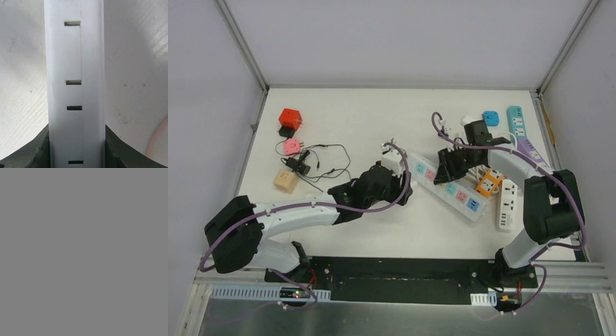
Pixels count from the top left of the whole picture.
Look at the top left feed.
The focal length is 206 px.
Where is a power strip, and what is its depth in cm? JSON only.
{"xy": [75, 58], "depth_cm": 8.3}
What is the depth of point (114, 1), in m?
0.168
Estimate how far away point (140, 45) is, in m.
0.167
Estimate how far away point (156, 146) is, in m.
0.182
